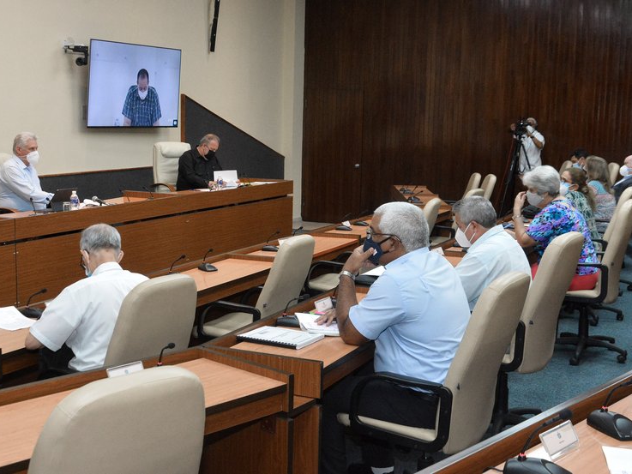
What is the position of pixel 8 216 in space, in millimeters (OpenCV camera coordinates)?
(-1996, -133, 4839)

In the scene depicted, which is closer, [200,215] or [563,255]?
[563,255]

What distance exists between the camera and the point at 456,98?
11.5m

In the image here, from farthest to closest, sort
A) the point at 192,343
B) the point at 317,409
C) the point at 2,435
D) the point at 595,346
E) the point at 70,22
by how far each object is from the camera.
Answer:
the point at 70,22, the point at 595,346, the point at 192,343, the point at 317,409, the point at 2,435

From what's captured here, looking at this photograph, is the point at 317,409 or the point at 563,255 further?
the point at 563,255

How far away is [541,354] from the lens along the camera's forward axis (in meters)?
3.80

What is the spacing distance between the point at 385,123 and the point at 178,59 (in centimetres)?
391

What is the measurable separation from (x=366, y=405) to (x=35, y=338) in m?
1.35

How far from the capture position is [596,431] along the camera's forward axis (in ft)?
7.09

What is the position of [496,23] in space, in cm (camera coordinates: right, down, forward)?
(266, -315, 1115)

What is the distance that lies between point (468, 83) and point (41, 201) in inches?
285

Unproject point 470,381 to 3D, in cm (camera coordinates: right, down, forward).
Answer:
(56, 52, 273)

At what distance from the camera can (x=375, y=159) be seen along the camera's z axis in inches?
477

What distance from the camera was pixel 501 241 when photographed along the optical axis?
381 cm

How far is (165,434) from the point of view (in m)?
1.79

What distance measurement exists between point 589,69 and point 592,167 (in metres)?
4.23

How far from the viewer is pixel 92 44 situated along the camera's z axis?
7.90 meters

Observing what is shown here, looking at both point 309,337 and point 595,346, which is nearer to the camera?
point 309,337

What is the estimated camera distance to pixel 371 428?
285 cm

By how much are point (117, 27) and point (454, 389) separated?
23.0ft

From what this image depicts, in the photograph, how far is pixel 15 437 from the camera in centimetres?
205

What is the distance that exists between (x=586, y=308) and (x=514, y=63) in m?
6.66

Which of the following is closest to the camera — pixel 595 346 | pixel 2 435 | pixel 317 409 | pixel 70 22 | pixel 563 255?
pixel 2 435
